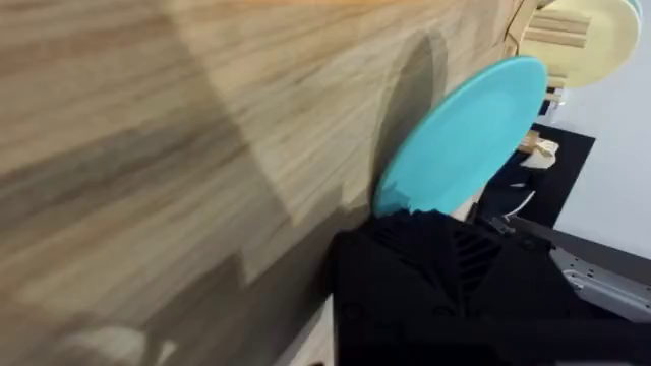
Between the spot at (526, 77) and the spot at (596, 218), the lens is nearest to the spot at (526, 77).
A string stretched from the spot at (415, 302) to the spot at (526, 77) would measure 5 inches.
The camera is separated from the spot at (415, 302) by 5 inches.
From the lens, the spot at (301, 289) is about 6 inches away.
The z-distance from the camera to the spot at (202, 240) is 3 inches.
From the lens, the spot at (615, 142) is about 83 inches away.
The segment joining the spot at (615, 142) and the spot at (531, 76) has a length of 98 inches.
